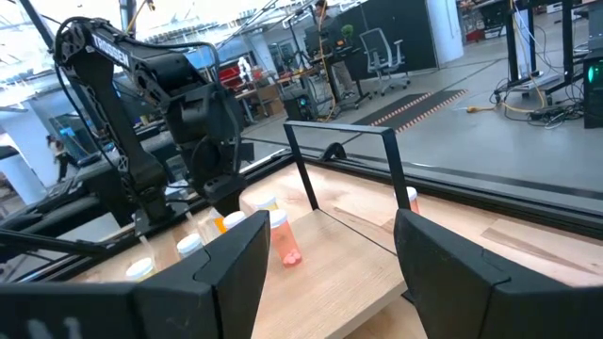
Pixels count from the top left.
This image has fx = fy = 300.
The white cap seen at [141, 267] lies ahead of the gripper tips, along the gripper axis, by 0.19 meters.
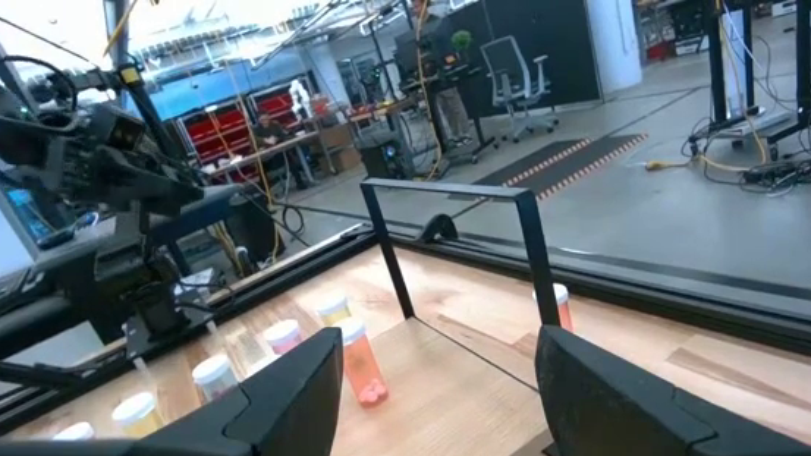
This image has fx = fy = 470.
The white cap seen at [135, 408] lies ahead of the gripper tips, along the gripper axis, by 0.19 meters.
